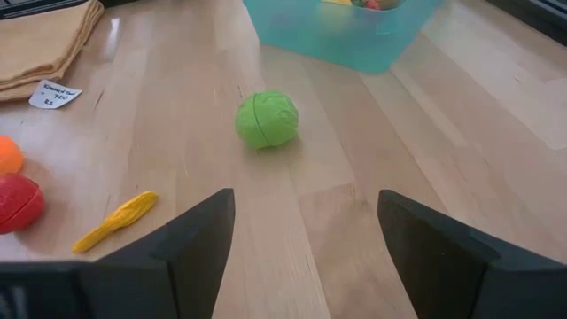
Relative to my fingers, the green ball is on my left.
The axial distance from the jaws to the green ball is 12.9 centimetres.
